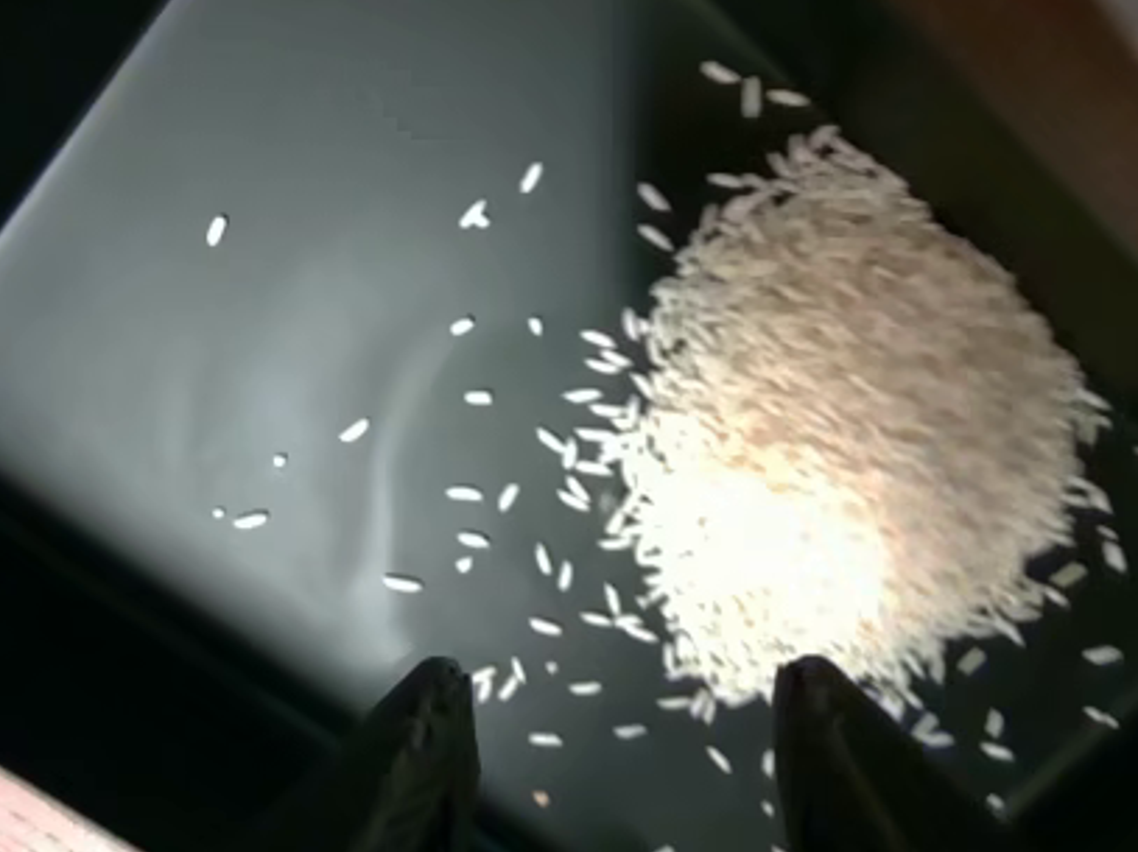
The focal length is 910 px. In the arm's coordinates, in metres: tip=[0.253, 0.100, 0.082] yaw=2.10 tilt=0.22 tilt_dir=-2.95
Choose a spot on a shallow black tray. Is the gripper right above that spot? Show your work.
Shallow black tray: pixel (420, 34)
Going straight down, the gripper lands at: (579, 440)
Gap right in the image ≈ -0.028 m
Gap up in the image ≈ 0.077 m
Image right, in the arm's axes = (cos(yaw), sin(yaw)) = (cos(2.10), sin(2.10)) = (-0.505, 0.863)
Image up, in the arm's axes = (-sin(yaw), cos(yaw)) = (-0.863, -0.505)
Move = gap right * image right + gap up * image up = -0.028 * (-0.505, 0.863) + 0.077 * (-0.863, -0.505) = (-0.052, -0.063) m
Goal = tip + move = (0.253, 0.100) + (-0.052, -0.063) = (0.201, 0.037) m
Length of the move = sqrt((-0.052)^2 + (-0.063)^2) = 0.082 m
Lined up (within 0.02 m)? 0.082 >= 0.02, so no
